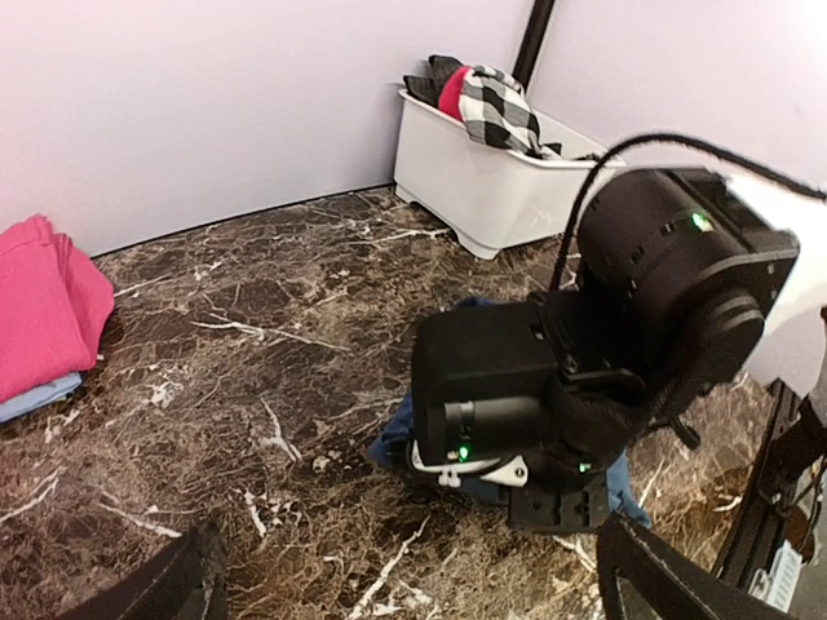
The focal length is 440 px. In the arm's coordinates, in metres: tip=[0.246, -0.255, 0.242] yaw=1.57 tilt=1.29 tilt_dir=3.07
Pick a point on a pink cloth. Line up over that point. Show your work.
Pink cloth: at (56, 296)
Where the gripper would land: below the image
Gap right in the image ~ -0.297 m
Gap up in the image ~ 0.223 m
Image right, in the arm's axes = (cos(yaw), sin(yaw)) = (cos(1.57), sin(1.57)) = (0.001, 1.000)
Image up, in the arm's axes = (-sin(yaw), cos(yaw)) = (-1.000, 0.001)
Move = gap right * image right + gap up * image up = -0.297 * (0.001, 1.000) + 0.223 * (-1.000, 0.001) = (-0.223, -0.297) m
Target = tip + move = (0.246, -0.255) + (-0.223, -0.297) = (0.023, -0.552) m
Length of the move = sqrt((-0.223)**2 + (-0.297)**2) = 0.371 m
Lined up before moving (within 0.02 m)? 0.371 >= 0.02, so no
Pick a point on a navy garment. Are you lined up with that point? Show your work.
Navy garment: at (394, 435)
Where the gripper would land: below the image
Gap right in the image ~ 0.027 m
Gap up in the image ~ 0.138 m
Image right, in the arm's axes = (cos(yaw), sin(yaw)) = (cos(1.57), sin(1.57)) = (0.001, 1.000)
Image up, in the arm's axes = (-sin(yaw), cos(yaw)) = (-1.000, 0.001)
Move = gap right * image right + gap up * image up = 0.027 * (0.001, 1.000) + 0.138 * (-1.000, 0.001) = (-0.138, 0.027) m
Target = tip + move = (0.246, -0.255) + (-0.138, 0.027) = (0.108, -0.228) m
Length of the move = sqrt((-0.138)**2 + 0.027**2) = 0.141 m
Lined up (within 0.02 m)? 0.141 >= 0.02, so no
